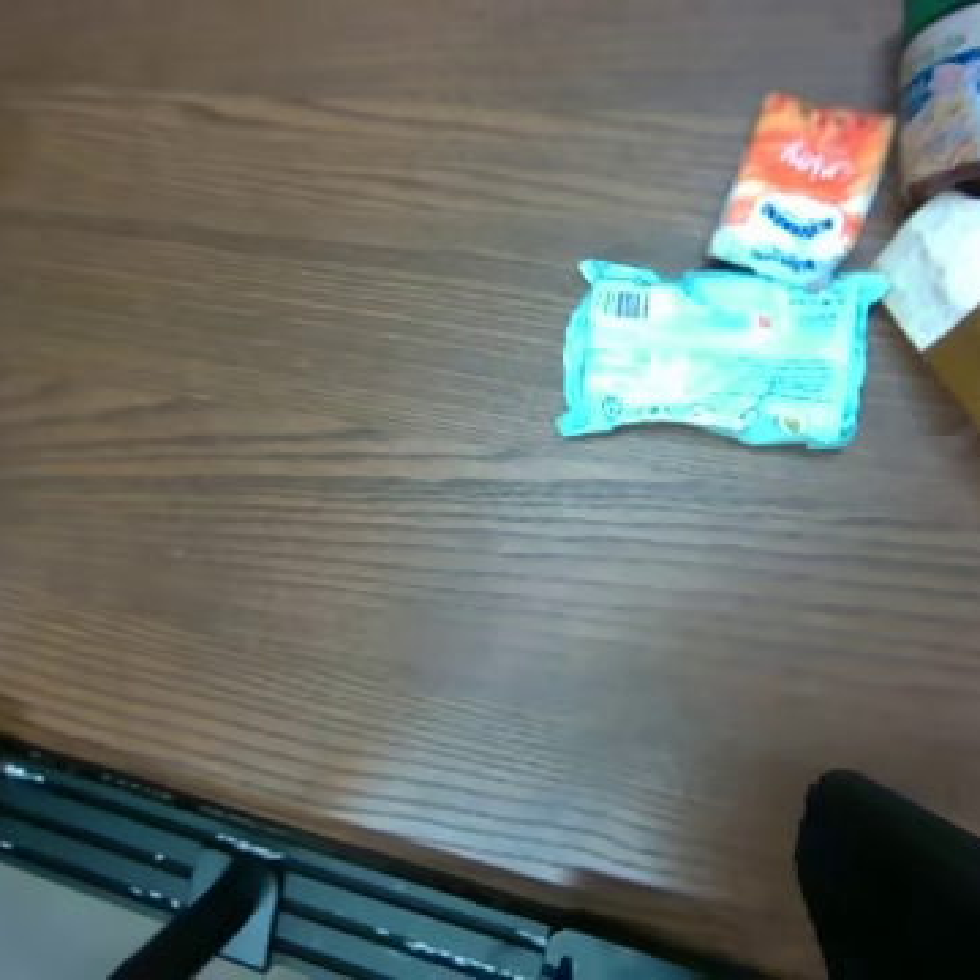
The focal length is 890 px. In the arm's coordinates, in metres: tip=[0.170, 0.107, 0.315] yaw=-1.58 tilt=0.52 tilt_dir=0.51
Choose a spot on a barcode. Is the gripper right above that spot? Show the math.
Barcode: pixel (622, 303)
Going straight down, the gripper lands at: (577, 577)
Gap right in the picture ≈ 0.020 m
Gap up in the picture ≈ 0.120 m
Picture right, in the arm's axes = (cos(yaw), sin(yaw)) = (cos(-1.58), sin(-1.58)) = (-0.009, -1.000)
Picture up, in the arm's axes = (-sin(yaw), cos(yaw)) = (1.000, -0.009)
Move = gap right · picture right + gap up · picture up = 0.020 · (-0.009, -1.000) + 0.120 · (1.000, -0.009) = (0.120, -0.021) m
New position = tip + move = (0.170, 0.107) + (0.120, -0.021) = (0.290, 0.086) m
Length of the move = √(0.120² + (-0.021)²) = 0.122 m
Lined up (within 0.02 m)? 0.122 ≥ 0.02, so no
